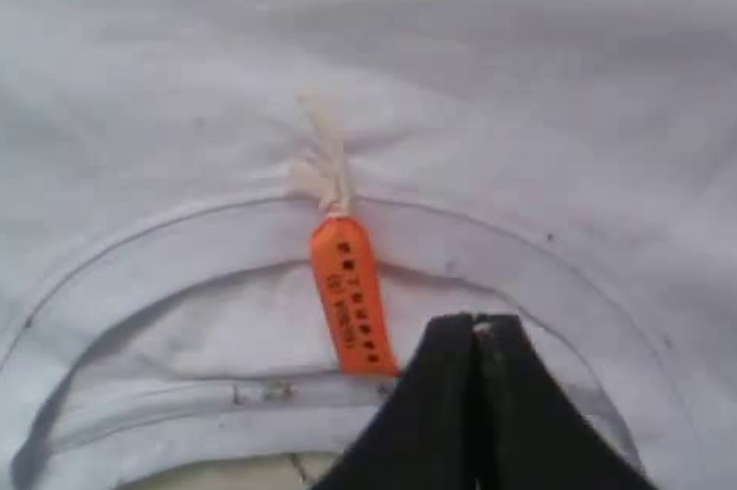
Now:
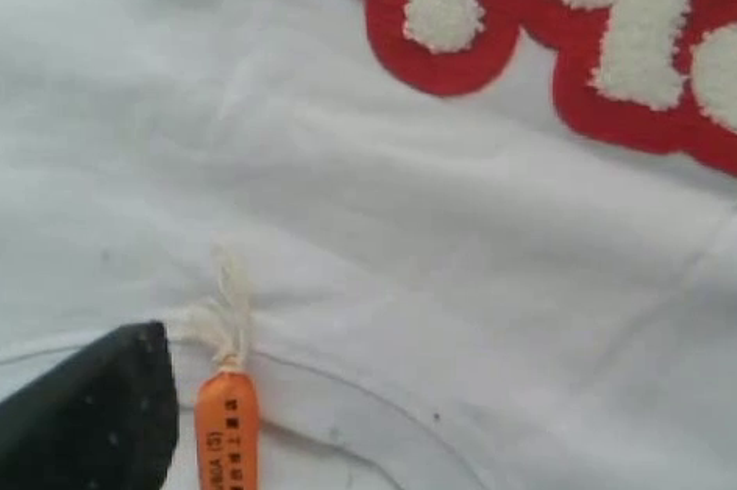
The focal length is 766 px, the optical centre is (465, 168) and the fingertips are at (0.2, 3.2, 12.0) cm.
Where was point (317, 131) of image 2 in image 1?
out of view
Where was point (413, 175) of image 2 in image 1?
out of view
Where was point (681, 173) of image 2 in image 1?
out of view
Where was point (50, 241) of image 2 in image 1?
[144, 116]
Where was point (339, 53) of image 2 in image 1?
out of view
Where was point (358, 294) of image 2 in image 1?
[449, 125]
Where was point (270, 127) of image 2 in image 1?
out of view
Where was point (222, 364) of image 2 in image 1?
[328, 211]
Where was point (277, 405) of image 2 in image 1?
[389, 245]
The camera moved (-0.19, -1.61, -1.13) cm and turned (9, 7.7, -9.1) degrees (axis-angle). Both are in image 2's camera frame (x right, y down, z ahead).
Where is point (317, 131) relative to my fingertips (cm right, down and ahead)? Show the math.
Same point in image 1: out of view, so can't triangulate
Depth ≈ 19.0 cm
Right of the camera = (x - centre x) × depth / focal length = (317 - 465) × 19.0 / 766 = -3.7 cm
Down from the camera = (y - centre y) × depth / focal length = (131 - 168) × 19.0 / 766 = -0.9 cm
From the fingertips = (right, down, depth) - fingertips = (-3.7, -0.9, 19.0) - (0.2, 3.2, 12.0) = (-3.9, -4.1, 7.0) cm
Would the fingertips close on that exact spot? no
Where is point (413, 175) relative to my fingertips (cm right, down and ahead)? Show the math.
Same point in image 1: out of view, so can't triangulate
Depth ≈ 19.3 cm
Right of the camera = (x - centre x) × depth / focal length = (413 - 465) × 19.3 / 766 = -1.3 cm
Down from the camera = (y - centre y) × depth / focal length = (175 - 168) × 19.3 / 766 = 0.2 cm
From the fingertips = (right, down, depth) - fingertips = (-1.3, 0.2, 19.3) - (0.2, 3.2, 12.0) = (-1.5, -3.0, 7.3) cm
Would the fingertips close on that exact spot? no
